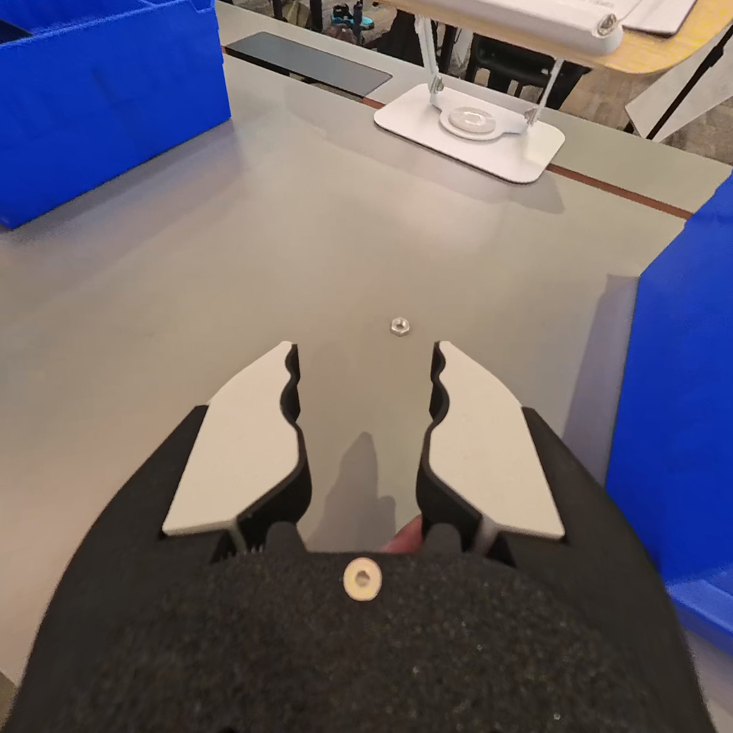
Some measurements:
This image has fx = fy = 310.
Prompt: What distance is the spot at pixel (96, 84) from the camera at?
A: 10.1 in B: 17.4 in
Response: A: 10.1 in

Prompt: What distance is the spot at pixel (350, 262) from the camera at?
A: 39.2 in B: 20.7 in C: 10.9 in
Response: C: 10.9 in

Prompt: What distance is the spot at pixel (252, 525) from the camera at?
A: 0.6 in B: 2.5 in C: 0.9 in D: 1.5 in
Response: B: 2.5 in

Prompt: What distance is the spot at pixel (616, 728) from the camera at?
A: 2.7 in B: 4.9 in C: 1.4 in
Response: C: 1.4 in

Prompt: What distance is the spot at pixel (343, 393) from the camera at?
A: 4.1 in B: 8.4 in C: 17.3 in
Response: B: 8.4 in

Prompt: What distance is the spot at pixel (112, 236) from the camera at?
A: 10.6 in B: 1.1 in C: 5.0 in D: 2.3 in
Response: A: 10.6 in

